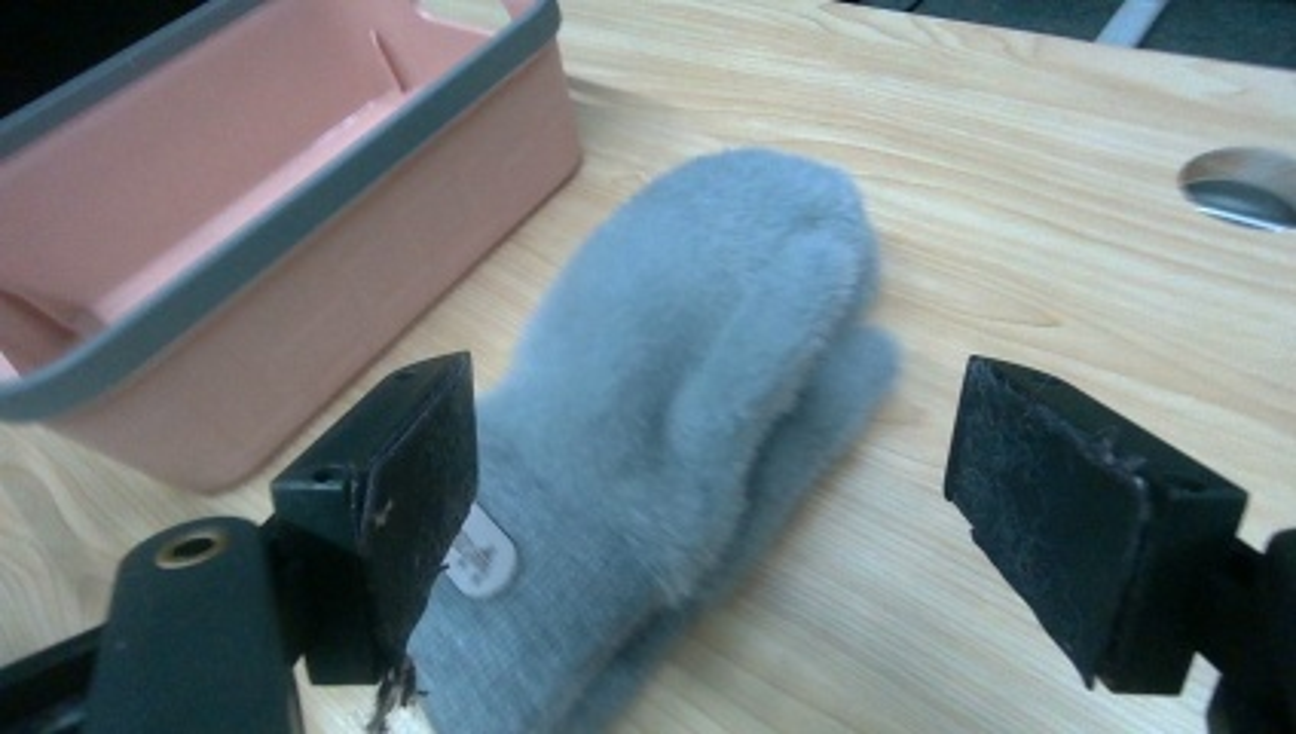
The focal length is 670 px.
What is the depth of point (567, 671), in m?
0.16
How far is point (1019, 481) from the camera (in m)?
0.08
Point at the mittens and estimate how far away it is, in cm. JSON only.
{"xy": [689, 414], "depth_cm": 18.8}
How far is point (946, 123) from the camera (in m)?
0.33
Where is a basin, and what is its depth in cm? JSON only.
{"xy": [261, 230], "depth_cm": 22.1}
